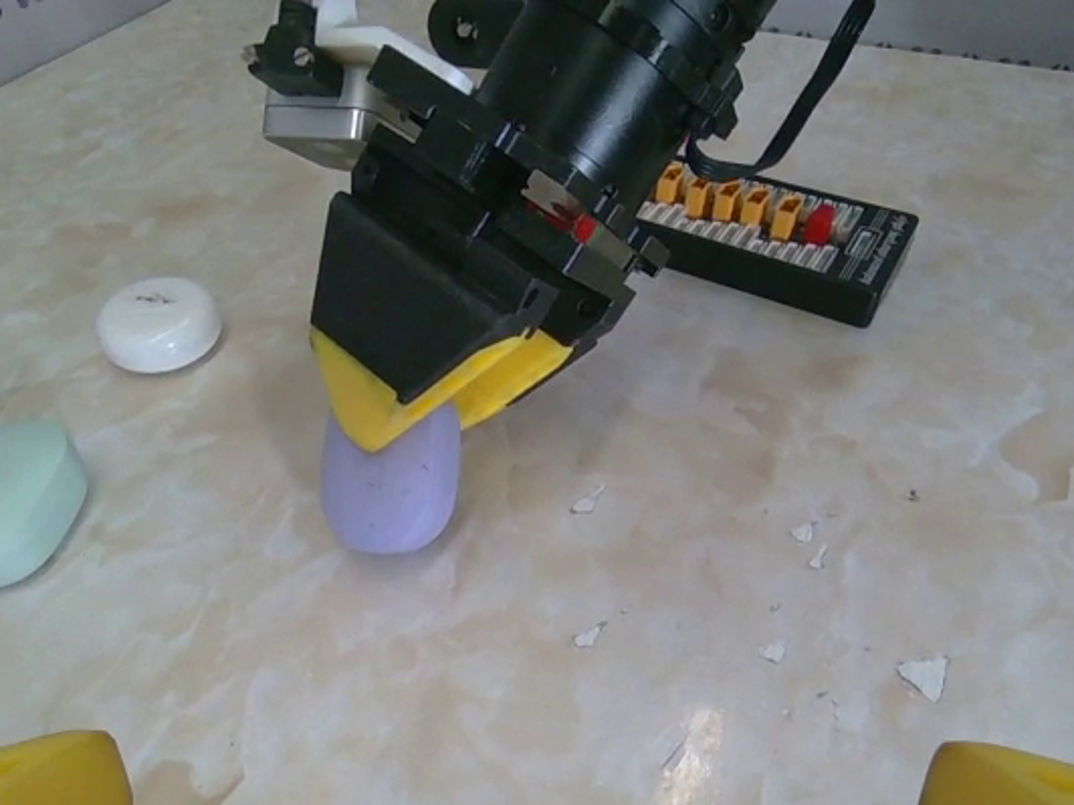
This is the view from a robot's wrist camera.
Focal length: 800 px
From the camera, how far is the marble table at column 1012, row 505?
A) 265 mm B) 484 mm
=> A
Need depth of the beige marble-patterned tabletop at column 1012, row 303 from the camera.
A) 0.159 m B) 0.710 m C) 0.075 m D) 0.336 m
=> D
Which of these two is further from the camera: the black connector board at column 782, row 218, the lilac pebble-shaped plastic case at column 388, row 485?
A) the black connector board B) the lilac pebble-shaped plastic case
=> A
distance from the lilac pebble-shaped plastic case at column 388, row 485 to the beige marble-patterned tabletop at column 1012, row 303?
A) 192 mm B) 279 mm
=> B
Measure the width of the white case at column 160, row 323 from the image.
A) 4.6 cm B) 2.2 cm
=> A
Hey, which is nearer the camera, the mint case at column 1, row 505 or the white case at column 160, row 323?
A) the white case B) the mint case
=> B
